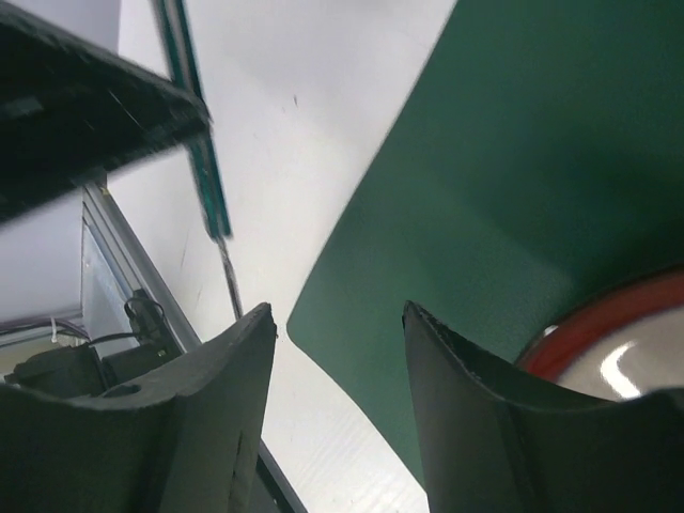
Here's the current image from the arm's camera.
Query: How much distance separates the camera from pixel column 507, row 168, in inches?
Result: 6.8 in
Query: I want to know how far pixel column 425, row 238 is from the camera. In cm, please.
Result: 20.6 cm
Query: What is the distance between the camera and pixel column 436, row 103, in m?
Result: 0.190 m
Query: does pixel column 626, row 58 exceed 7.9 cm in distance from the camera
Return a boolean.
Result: true
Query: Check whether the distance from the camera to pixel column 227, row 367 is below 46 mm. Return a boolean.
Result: false
